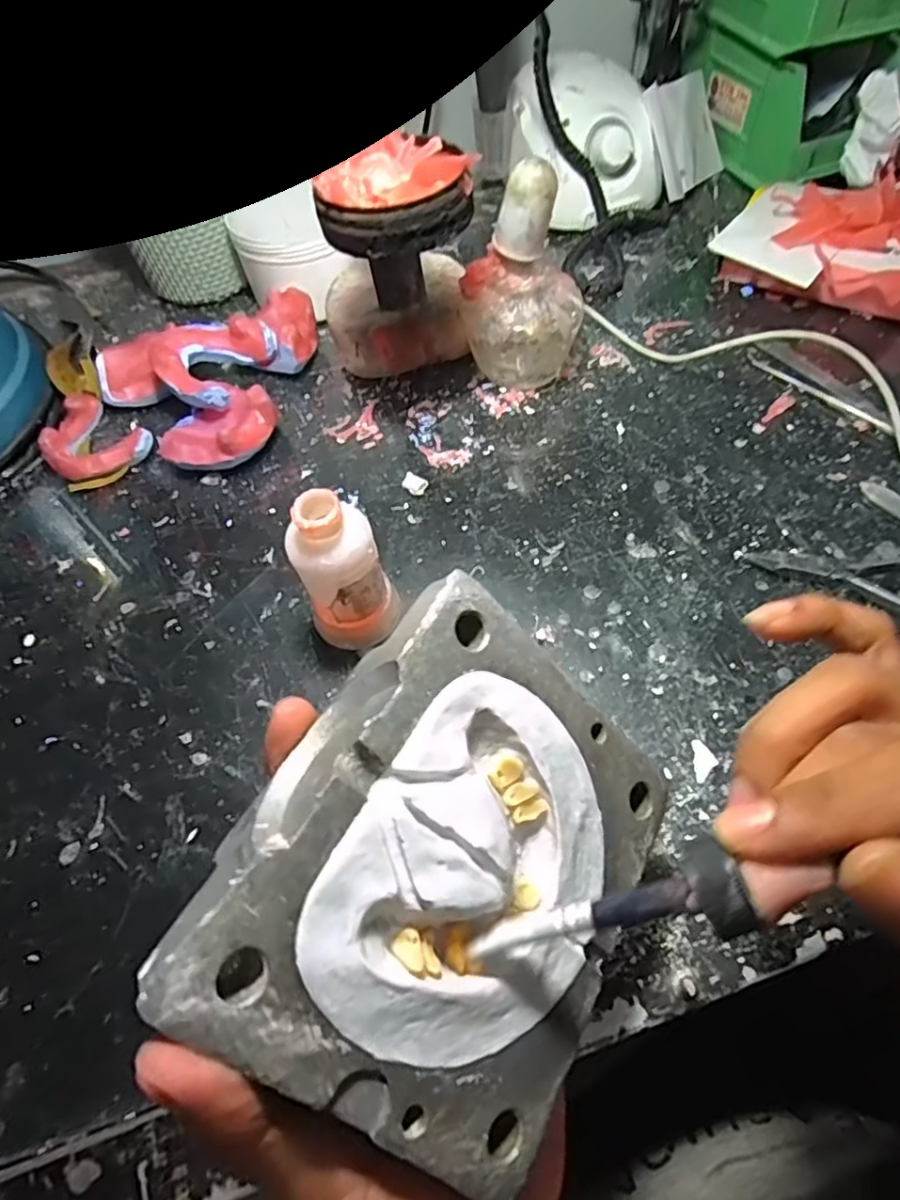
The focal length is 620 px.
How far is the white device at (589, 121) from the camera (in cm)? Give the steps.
Edge pixels: (582, 51), (582, 232)
Physical size ~ 14.5 cm
Apparent size = 232 - 51 = 181 px
Distance from the camera = focal length * physical size / apparent size = 620 * 14.5 / 181 = 49.7 cm
